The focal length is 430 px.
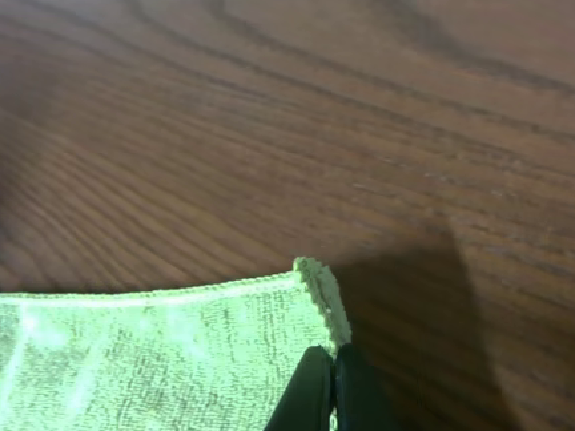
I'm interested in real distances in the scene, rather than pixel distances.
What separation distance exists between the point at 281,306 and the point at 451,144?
0.244ft

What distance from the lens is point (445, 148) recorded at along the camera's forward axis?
0.133m

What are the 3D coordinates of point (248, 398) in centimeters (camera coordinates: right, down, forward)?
(-1.1, 5.5, 13.0)

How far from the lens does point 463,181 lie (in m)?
0.126

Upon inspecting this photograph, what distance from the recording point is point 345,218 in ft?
0.463

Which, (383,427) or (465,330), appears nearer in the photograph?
(383,427)

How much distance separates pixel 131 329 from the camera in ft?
0.529

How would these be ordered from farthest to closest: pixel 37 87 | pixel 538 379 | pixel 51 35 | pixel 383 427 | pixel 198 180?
pixel 51 35
pixel 37 87
pixel 198 180
pixel 538 379
pixel 383 427

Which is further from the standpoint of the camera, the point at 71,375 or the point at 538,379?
the point at 71,375

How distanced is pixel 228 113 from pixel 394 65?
7.3cm

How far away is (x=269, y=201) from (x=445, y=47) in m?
0.083

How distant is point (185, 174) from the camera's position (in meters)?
0.186

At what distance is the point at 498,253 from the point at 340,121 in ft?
0.241

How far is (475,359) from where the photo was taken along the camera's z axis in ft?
0.350

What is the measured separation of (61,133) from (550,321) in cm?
24.7

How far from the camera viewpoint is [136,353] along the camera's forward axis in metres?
0.156

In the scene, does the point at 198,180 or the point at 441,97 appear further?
the point at 198,180

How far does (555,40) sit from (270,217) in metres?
0.110

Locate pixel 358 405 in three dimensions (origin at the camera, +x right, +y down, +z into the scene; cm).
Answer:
(1.1, 2.9, 6.6)

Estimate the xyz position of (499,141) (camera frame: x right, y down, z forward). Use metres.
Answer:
(0.065, -0.023, 0.126)

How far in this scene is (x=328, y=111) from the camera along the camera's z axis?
16.2 cm

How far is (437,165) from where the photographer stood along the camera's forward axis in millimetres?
133

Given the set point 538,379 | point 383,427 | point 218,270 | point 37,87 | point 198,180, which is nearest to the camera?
point 383,427
